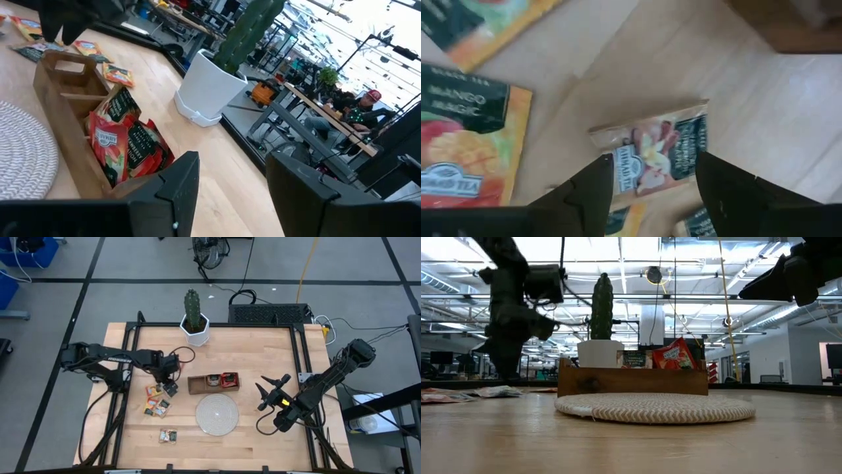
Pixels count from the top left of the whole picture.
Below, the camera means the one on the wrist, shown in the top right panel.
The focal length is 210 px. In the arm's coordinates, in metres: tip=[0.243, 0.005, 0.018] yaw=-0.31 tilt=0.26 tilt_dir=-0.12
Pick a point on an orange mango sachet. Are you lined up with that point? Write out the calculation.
Orange mango sachet: at (467, 148)
Going straight down, the gripper lands at: (641, 142)
Offset right in the image ≈ -0.095 m
Offset up in the image ≈ 0.003 m
Image right, in the arm's axes = (cos(yaw), sin(yaw)) = (cos(-0.31), sin(-0.31)) = (0.952, -0.305)
Image up, in the arm's axes = (-sin(yaw), cos(yaw)) = (0.305, 0.952)
Move = offset right × image right + offset up × image up = -0.095 × (0.952, -0.305) + 0.003 × (0.305, 0.952) = (-0.090, 0.032) m
Target = tip + move = (0.243, 0.005) + (-0.090, 0.032) = (0.153, 0.037) m
Length of the move = √((-0.090)² + 0.032²) = 0.096 m
Lined up (within 0.02 m)? 0.096 ≥ 0.02, so no
